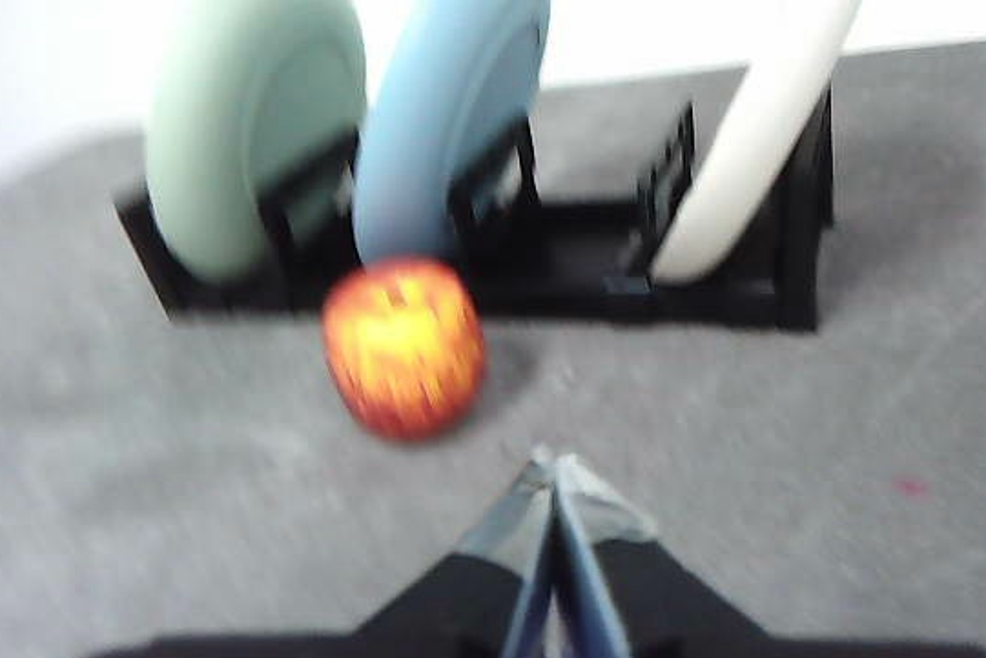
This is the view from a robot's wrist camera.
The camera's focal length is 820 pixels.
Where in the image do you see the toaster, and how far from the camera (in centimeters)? not in frame
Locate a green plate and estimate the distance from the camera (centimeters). [252, 102], 42 cm
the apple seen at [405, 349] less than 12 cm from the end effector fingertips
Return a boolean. false
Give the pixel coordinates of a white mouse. can't see any white mouse
